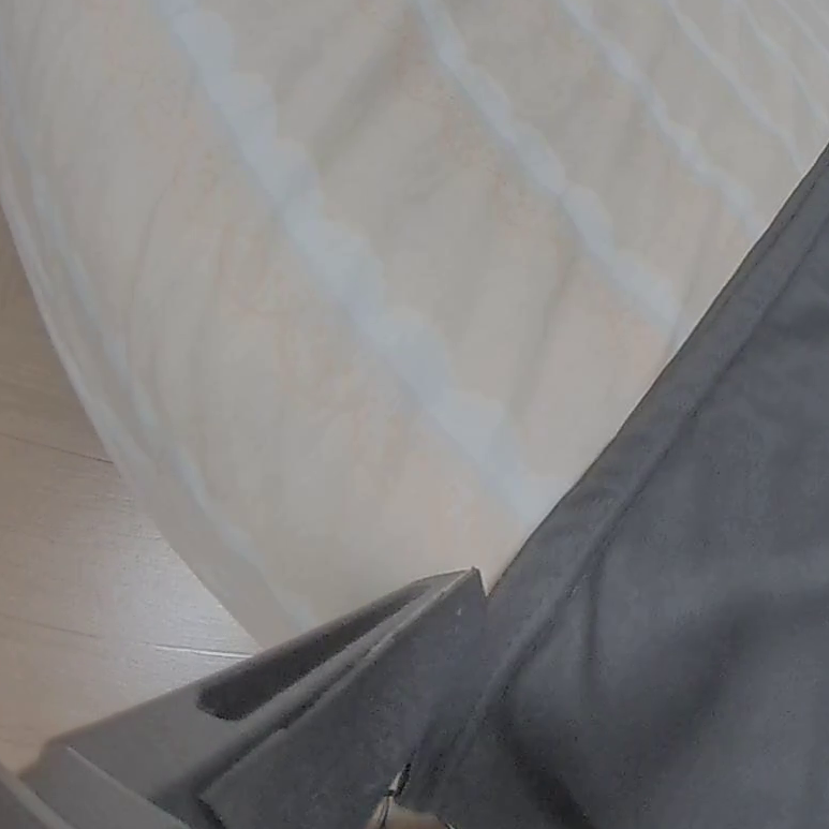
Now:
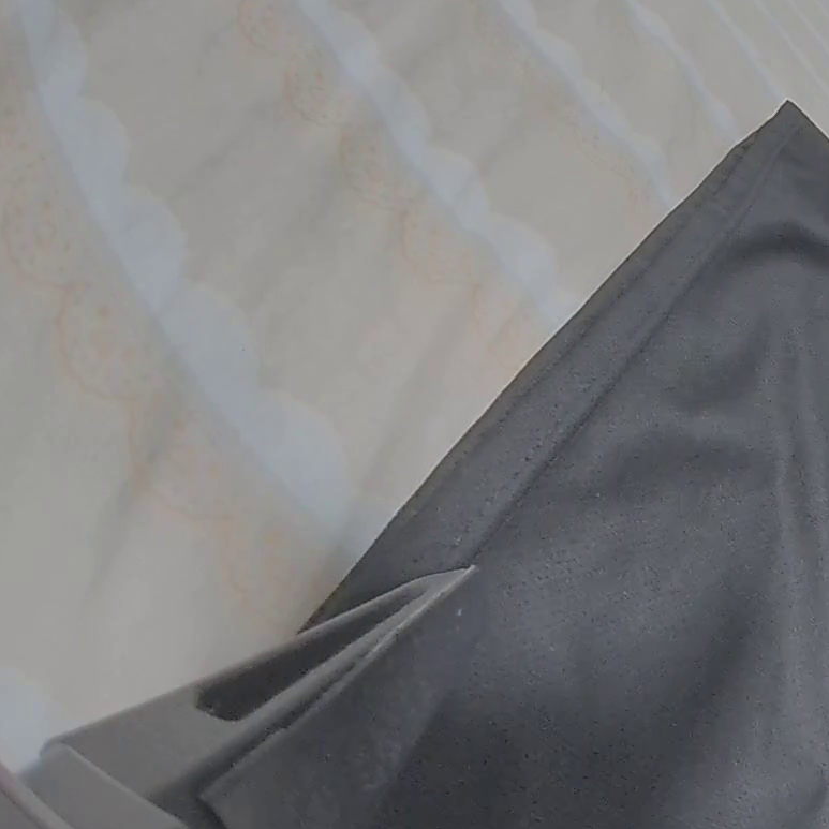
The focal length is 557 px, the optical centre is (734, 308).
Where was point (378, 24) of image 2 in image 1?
[624, 39]
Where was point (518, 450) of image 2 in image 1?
[751, 300]
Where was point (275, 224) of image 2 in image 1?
[606, 157]
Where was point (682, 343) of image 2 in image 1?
[824, 258]
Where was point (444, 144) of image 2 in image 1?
[679, 121]
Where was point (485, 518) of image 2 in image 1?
[741, 333]
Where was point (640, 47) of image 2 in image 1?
[767, 63]
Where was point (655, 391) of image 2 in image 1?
[813, 283]
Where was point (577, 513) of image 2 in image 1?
[783, 341]
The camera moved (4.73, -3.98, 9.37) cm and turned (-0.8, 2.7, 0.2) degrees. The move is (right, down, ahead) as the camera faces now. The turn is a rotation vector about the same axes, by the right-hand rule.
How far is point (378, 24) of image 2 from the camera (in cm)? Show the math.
Same point in image 1: (624, 39)
Lens distortion: too large to triangulate
Depth ≈ 14.3 cm
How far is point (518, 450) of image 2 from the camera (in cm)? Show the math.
Same point in image 1: (751, 300)
Lens distortion: too large to triangulate
Depth ≈ 12.4 cm
